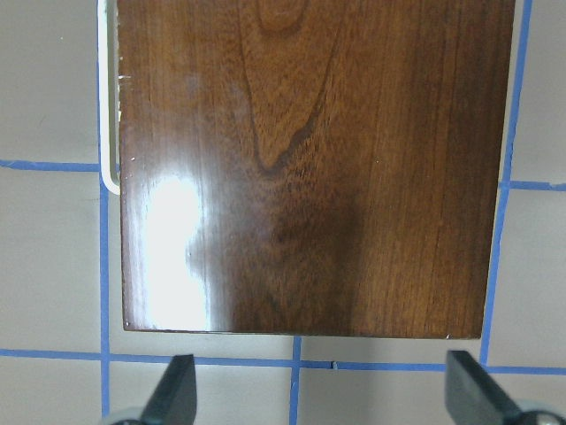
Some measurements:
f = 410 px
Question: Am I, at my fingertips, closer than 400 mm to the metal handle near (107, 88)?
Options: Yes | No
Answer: Yes

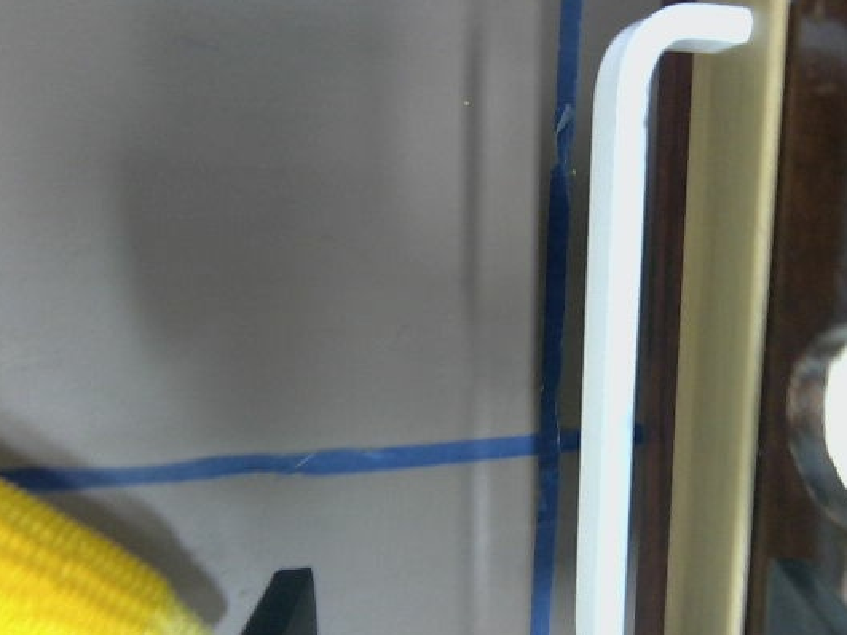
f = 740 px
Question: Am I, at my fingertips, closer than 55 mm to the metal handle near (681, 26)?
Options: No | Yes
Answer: No

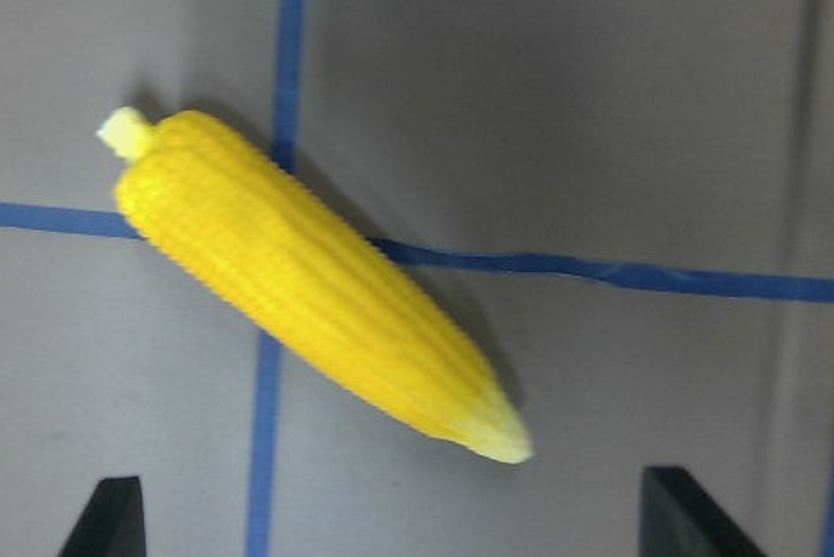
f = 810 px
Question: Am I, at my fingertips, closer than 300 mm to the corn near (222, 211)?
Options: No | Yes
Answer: Yes

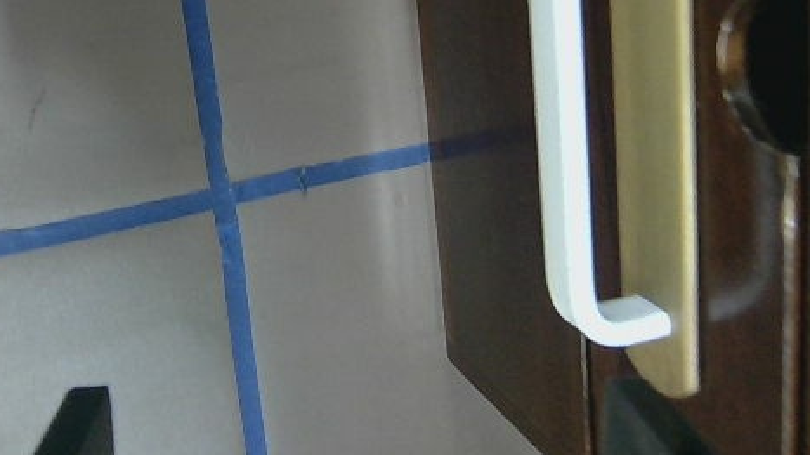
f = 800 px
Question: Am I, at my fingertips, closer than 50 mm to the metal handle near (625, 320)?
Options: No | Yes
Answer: No

